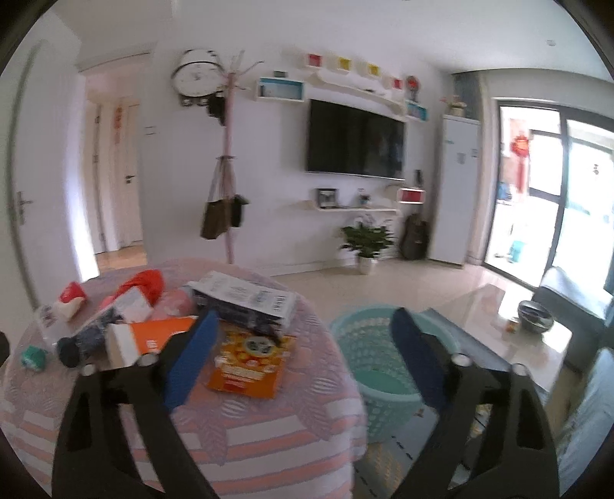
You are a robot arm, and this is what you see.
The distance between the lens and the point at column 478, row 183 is 2.13 metres.
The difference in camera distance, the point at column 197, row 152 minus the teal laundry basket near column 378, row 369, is 0.96 metres.
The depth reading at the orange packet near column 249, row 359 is 0.25 metres.
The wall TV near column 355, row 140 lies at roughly 1.90 metres from the camera.
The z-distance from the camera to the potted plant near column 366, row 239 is 2.03 metres.
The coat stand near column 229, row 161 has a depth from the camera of 1.43 metres.
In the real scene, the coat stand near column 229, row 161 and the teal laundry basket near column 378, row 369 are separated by 1.43 metres, point to point.
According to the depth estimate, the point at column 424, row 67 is 1.94 metres from the camera.
